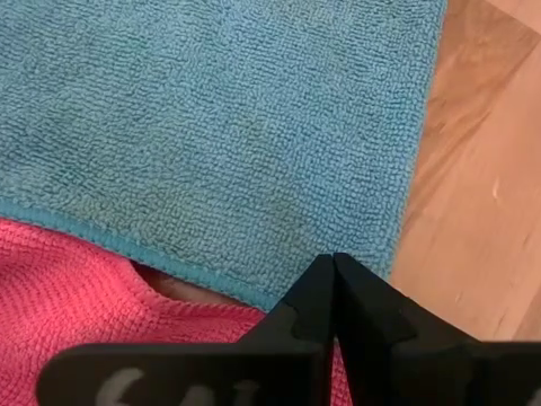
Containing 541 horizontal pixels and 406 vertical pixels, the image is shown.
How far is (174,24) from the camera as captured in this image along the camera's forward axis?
13.6cm

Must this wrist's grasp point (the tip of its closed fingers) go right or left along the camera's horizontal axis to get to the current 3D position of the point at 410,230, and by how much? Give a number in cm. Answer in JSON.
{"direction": "right", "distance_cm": 2.8}

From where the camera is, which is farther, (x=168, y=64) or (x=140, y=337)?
(x=168, y=64)

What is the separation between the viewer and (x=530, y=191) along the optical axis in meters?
0.119

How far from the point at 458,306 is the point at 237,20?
0.124 metres

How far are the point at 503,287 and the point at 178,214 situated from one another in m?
0.105

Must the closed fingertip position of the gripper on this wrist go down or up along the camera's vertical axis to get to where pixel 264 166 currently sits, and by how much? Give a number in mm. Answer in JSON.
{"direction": "up", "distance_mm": 32}

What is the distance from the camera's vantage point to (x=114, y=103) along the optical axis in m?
0.128

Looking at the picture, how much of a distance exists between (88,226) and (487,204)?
0.422 ft

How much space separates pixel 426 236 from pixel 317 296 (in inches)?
2.27

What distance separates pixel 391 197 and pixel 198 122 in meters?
0.069

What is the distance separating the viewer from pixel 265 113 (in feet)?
0.415

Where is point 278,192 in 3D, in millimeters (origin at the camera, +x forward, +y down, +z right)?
(118, -3, 3)

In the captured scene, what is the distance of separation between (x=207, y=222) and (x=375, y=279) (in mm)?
56

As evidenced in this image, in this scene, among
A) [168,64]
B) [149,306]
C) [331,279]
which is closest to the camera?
[331,279]

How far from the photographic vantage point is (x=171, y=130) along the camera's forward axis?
0.125 meters

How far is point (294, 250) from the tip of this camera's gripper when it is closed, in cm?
1.3

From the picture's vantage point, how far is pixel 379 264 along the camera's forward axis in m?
0.111

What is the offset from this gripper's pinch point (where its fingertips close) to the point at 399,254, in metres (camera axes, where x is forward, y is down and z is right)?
(0.005, -0.004, 0.023)

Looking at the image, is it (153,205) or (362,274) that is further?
(153,205)

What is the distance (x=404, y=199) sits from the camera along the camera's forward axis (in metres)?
0.117

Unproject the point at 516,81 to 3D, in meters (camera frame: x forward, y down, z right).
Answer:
(0.132, -0.046, 0.094)

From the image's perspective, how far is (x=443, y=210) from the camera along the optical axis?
0.117m

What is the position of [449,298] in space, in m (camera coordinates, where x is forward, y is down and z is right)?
(0.109, 0.030, 0.056)

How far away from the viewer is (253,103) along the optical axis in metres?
0.127

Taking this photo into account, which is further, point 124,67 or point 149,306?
point 124,67

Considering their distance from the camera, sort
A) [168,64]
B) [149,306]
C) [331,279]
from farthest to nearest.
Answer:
[168,64] → [149,306] → [331,279]
